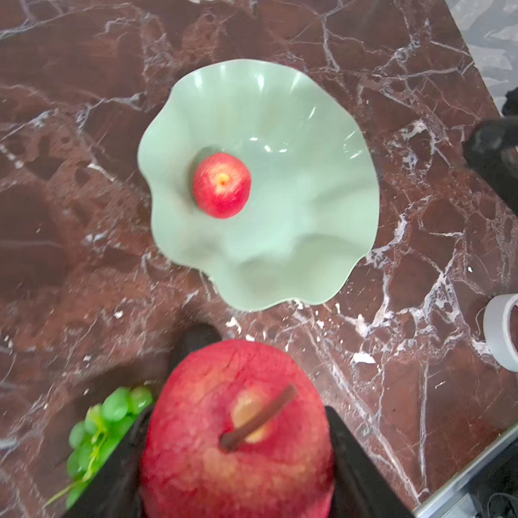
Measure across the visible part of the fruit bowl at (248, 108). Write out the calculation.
Physical size ≈ 21.3 cm
Edge pixels: (161, 109), (359, 259)
Apparent size = √((359 - 161)² + (259 - 109)²) = 248 px
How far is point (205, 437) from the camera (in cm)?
7.3
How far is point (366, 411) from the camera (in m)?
0.311
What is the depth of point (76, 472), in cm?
20.8
